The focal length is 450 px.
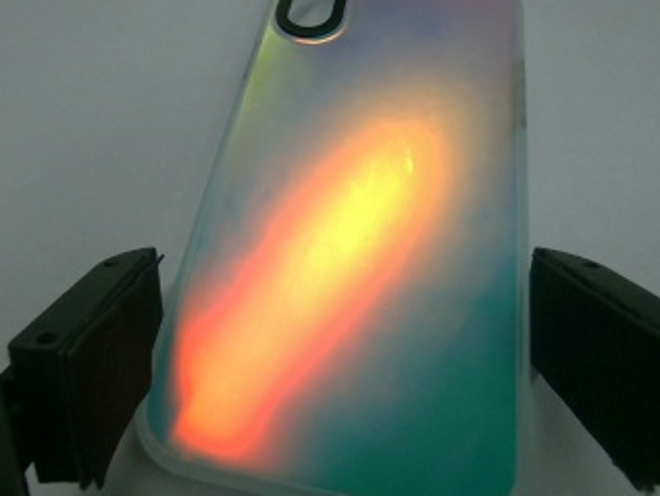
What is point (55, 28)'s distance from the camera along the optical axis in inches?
5.38

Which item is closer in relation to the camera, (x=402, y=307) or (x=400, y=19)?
(x=402, y=307)

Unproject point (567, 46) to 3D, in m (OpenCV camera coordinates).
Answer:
(0.073, -0.063, 0.146)

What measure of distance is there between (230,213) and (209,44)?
0.227ft

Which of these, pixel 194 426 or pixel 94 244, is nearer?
pixel 194 426

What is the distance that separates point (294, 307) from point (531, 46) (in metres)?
0.115

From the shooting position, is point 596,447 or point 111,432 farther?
point 596,447

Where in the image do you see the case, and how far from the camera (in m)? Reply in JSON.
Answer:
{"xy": [350, 257], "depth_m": 0.098}

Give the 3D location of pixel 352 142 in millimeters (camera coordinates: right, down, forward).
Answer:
(5, -25, 109)

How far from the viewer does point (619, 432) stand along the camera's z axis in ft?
0.241

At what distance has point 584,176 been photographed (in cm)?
12.5

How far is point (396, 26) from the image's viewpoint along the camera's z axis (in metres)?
0.132

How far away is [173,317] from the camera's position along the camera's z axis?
9.0 cm

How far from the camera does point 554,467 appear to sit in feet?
0.284

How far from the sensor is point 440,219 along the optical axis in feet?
0.338

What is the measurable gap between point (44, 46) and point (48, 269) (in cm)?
7.7

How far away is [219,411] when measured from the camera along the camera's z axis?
84 millimetres

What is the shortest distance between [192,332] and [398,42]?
9.6cm
